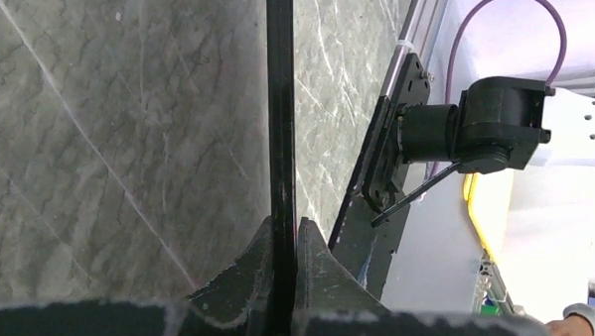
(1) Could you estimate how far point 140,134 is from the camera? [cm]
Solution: It's roughly 24.1 cm from the lens.
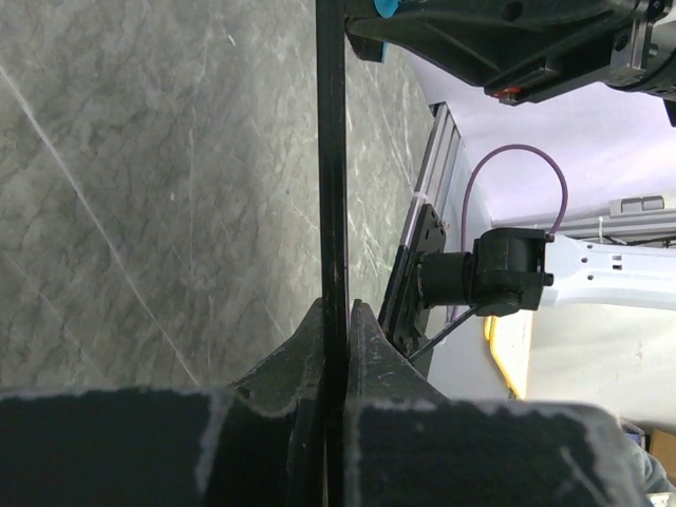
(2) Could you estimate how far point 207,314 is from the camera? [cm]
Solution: It's roughly 29.7 cm from the lens.
